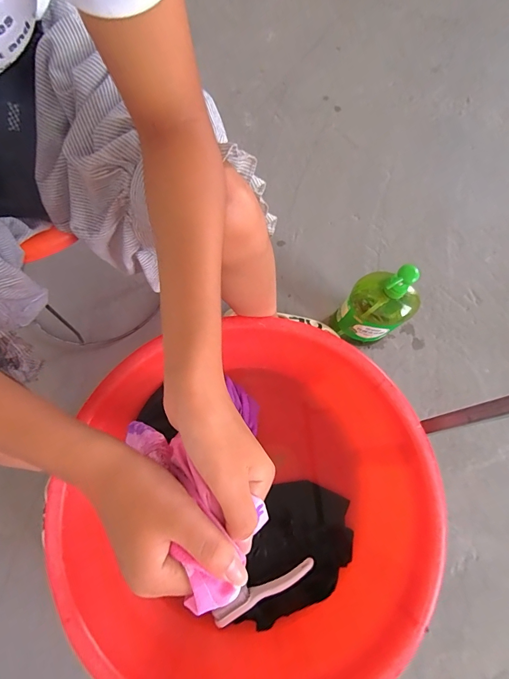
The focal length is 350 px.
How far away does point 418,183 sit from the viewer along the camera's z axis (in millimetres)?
920

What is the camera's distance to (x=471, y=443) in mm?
737

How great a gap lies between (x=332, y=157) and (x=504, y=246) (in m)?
0.482

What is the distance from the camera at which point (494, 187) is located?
0.916m

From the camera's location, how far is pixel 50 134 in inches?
15.16

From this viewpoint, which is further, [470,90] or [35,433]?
[470,90]

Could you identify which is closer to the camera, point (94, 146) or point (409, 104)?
point (94, 146)

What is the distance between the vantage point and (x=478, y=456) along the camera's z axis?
2.396 ft

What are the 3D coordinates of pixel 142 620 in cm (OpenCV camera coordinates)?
(-17.6, 44.1, 55.7)

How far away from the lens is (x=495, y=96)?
1.035m

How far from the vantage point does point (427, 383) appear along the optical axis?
767 millimetres

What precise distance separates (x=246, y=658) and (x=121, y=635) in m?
0.198

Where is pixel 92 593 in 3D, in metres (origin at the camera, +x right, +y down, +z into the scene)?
(-0.234, 0.367, 0.514)

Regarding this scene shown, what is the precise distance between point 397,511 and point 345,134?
915 mm

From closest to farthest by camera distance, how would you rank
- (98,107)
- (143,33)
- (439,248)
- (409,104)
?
(143,33), (98,107), (439,248), (409,104)

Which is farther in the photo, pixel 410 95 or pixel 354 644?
pixel 410 95

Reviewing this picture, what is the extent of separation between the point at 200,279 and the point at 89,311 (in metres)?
0.620

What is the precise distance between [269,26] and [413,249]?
2.802ft

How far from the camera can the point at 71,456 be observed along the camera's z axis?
22.0 cm

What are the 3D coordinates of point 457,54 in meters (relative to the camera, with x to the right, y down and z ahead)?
(0.597, -0.834, 1.041)

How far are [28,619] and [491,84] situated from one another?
1.750 meters

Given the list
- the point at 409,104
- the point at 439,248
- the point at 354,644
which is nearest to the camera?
the point at 354,644

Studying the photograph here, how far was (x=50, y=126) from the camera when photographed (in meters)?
0.381
